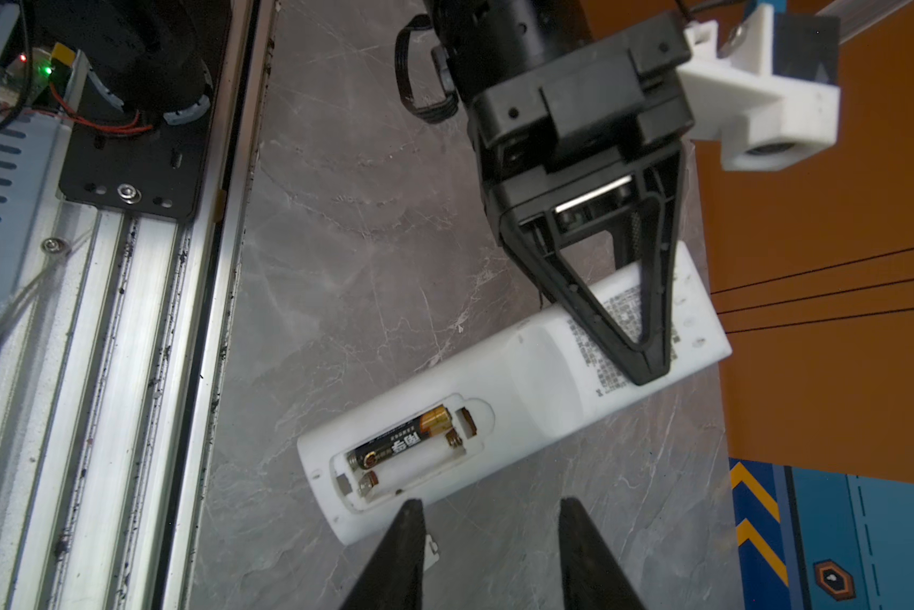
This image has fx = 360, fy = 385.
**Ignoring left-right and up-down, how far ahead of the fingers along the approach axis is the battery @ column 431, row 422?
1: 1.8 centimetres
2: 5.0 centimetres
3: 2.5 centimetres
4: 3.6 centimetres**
2: 5.0 centimetres

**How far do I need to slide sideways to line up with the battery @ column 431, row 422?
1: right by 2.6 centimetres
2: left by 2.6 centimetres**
2: left by 2.6 centimetres

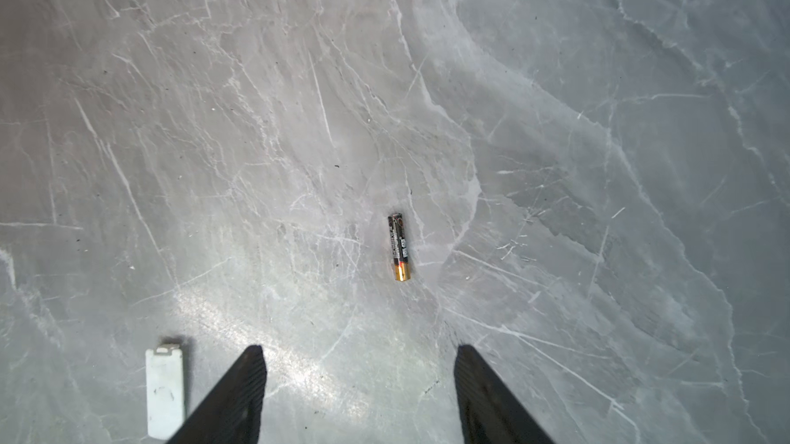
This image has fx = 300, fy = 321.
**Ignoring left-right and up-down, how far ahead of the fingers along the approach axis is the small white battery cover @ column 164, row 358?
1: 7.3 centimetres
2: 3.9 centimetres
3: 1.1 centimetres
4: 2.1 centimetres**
1: 7.3 centimetres

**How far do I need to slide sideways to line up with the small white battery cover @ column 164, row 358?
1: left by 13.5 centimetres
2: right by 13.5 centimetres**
1: left by 13.5 centimetres

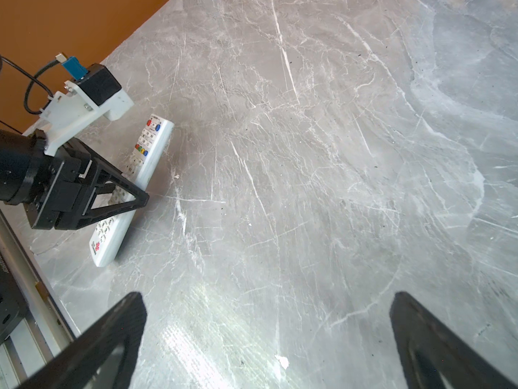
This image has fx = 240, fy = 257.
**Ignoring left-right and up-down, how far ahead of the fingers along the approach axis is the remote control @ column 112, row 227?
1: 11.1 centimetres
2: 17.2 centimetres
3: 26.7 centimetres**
2: 17.2 centimetres

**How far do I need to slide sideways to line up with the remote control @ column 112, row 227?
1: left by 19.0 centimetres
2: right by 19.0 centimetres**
1: left by 19.0 centimetres

